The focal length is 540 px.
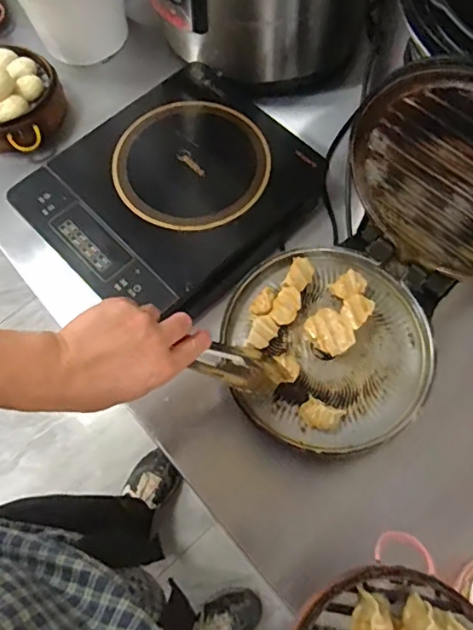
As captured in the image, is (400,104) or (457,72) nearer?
(457,72)

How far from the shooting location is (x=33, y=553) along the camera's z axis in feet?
1.294

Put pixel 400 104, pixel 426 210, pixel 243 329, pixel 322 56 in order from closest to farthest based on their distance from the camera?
pixel 400 104, pixel 426 210, pixel 243 329, pixel 322 56

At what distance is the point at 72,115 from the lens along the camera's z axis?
32.97 inches

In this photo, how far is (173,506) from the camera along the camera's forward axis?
1.372 metres

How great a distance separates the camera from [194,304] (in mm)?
747

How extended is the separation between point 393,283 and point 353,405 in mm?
161

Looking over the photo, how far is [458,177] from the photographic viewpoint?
53.6 centimetres

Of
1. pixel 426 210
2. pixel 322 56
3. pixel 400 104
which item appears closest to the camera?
pixel 400 104

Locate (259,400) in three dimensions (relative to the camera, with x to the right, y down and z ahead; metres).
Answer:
(0.026, 0.095, 0.621)

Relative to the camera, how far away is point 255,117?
888mm

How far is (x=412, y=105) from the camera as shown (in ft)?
1.706

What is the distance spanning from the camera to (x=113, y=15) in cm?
81.4

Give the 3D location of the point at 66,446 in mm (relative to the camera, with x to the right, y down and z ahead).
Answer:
(-455, 348, 1487)

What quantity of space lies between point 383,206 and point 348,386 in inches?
8.43

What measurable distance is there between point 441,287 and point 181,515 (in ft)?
3.175

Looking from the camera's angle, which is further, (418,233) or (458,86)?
(418,233)

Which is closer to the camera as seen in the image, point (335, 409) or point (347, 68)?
point (335, 409)

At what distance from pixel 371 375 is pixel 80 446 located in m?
1.067

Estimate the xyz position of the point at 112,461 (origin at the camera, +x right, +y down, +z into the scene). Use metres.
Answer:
(-0.325, 0.379, 1.460)

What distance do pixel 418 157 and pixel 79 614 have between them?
0.501 metres

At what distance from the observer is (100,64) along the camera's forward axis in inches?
34.37

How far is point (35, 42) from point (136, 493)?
99.0 cm
